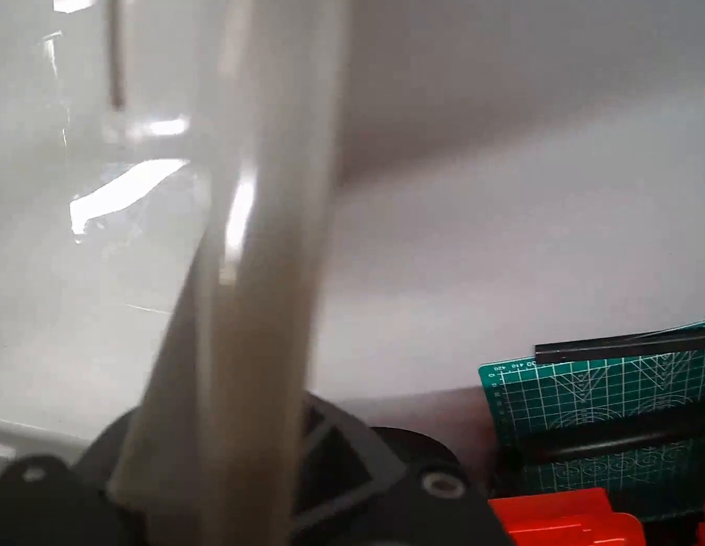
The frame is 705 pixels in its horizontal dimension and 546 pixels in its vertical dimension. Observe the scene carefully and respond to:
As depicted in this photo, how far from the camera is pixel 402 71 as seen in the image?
21.2cm

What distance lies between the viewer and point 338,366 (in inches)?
13.27

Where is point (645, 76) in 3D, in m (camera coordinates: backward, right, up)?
(-0.208, 0.122, 0.079)

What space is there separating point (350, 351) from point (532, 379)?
11.2 centimetres

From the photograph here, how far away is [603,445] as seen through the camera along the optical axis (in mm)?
348

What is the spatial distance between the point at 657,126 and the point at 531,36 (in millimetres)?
71

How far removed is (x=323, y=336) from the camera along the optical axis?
12.59 inches

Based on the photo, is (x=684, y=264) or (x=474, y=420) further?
(x=474, y=420)

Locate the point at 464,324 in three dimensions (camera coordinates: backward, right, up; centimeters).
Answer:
(-30.5, 6.5, -3.0)

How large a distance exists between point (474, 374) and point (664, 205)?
0.146 meters

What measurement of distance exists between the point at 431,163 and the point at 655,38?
103mm

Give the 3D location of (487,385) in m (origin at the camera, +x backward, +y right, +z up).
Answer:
(-0.338, 0.086, -0.071)

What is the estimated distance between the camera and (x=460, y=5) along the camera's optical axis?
19.4cm

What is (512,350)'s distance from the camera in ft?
1.037

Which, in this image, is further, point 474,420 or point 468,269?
point 474,420

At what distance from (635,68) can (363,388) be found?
0.240m

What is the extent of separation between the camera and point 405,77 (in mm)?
213

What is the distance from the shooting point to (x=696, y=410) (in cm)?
33.7

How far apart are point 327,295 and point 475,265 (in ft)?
0.266

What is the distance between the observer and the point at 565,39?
0.201m
